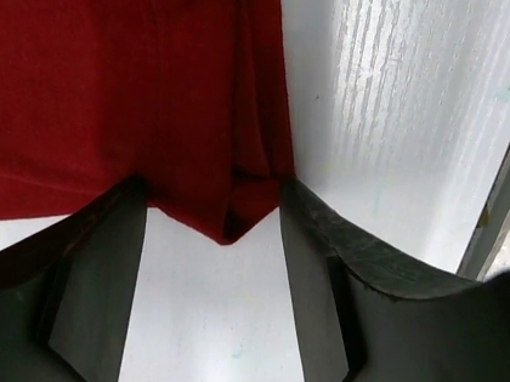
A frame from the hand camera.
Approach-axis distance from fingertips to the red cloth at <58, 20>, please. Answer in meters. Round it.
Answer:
Approximately 0.02 m
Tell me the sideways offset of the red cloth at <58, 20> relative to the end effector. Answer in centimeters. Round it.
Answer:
Left: 4 cm
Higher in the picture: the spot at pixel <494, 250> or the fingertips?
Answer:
The fingertips
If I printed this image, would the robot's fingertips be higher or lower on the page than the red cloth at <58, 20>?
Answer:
Lower
